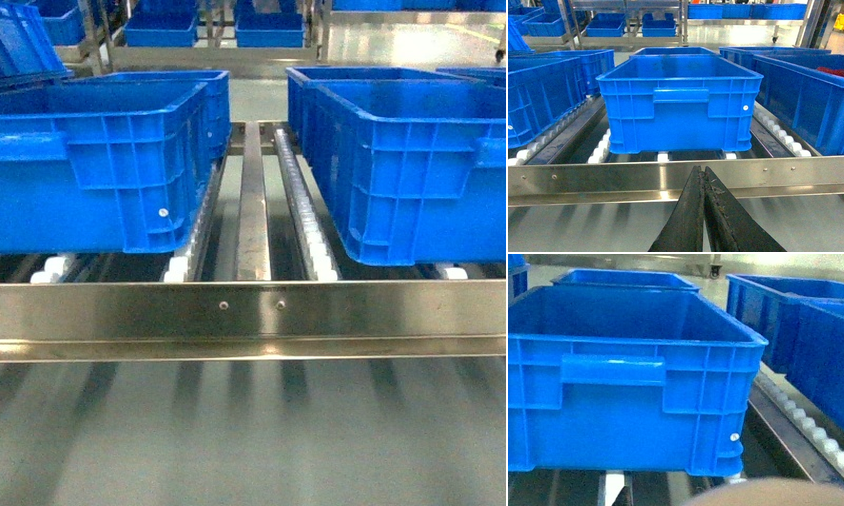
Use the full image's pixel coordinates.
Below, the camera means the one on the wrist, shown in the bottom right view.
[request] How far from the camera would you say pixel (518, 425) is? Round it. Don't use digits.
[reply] Thirty-nine centimetres
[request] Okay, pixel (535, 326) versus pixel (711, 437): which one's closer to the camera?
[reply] Pixel (711, 437)
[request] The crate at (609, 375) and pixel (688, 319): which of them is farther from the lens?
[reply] Pixel (688, 319)
